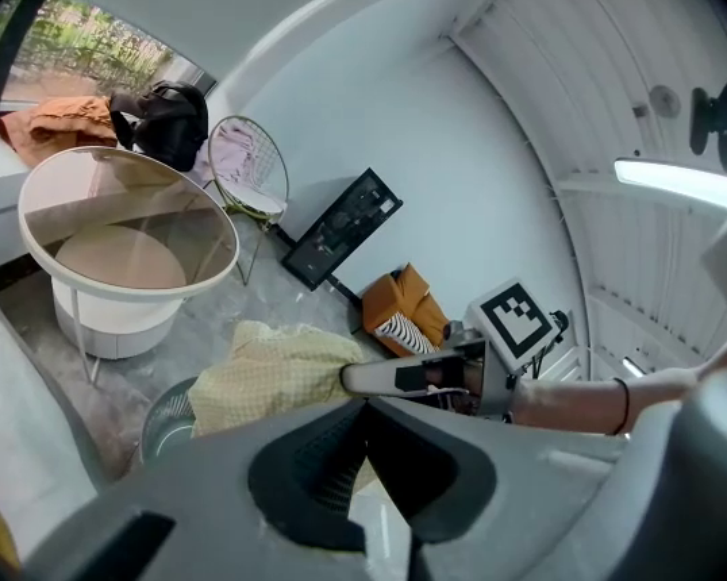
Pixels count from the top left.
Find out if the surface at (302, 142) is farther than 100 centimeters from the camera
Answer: yes
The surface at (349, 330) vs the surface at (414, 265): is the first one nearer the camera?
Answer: yes
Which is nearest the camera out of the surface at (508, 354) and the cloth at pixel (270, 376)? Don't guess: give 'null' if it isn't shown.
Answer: The nearer one is the surface at (508, 354).
